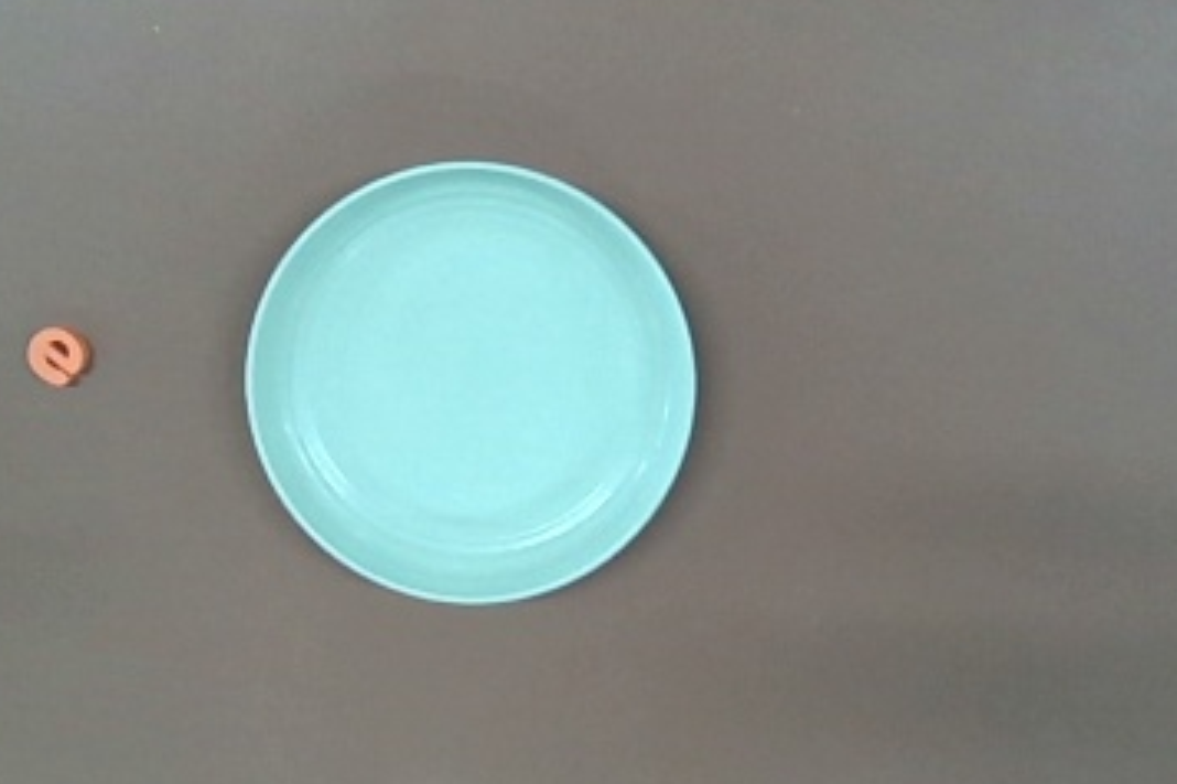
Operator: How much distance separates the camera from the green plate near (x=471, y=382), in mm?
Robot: about 585 millimetres
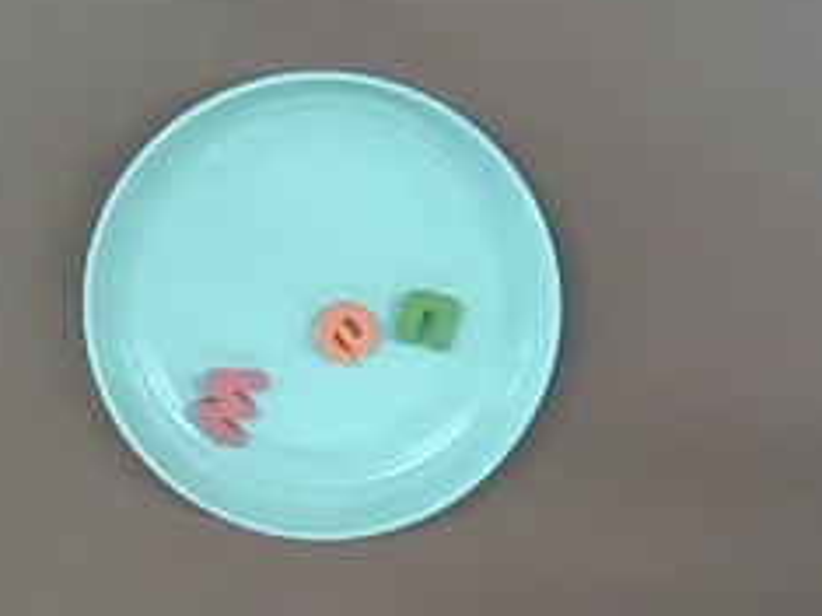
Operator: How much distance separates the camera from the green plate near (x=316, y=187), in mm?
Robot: about 569 millimetres
